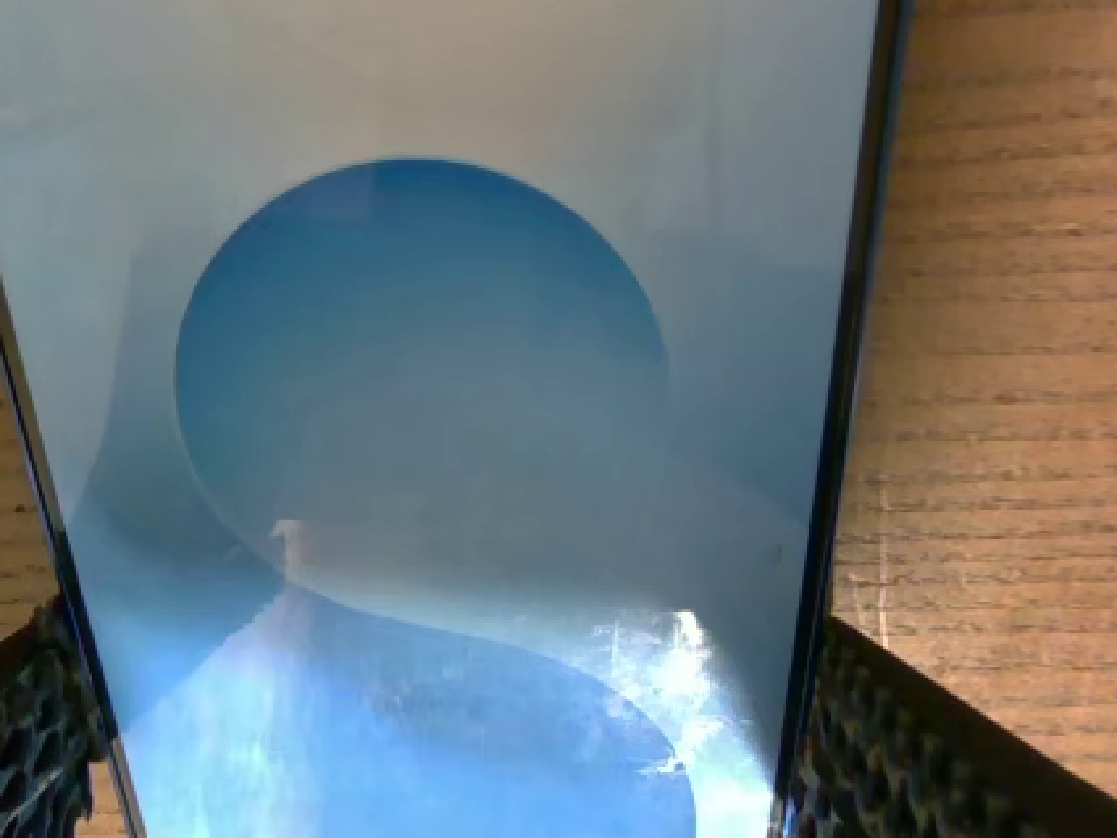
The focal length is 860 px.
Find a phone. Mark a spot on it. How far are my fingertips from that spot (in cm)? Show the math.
Where the fingertips would meet: pixel (439, 667), depth ≈ 9.5 cm
Phone: pixel (416, 156), depth ≈ 7.1 cm
Ahead = object depth − fingertip depth = 7.1 − 9.5 = -2.4 cm
Right of the fingertips ≈ -0.2 cm
Down from the fingertips ≈ -5.1 cm
Distance = √(ahead² + right² + down²) = √((-2.4)² + (-0.2)² + (-5.1)²) = 5.6 cm
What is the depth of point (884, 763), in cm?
8.0
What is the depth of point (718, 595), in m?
0.08
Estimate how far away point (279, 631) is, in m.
0.09
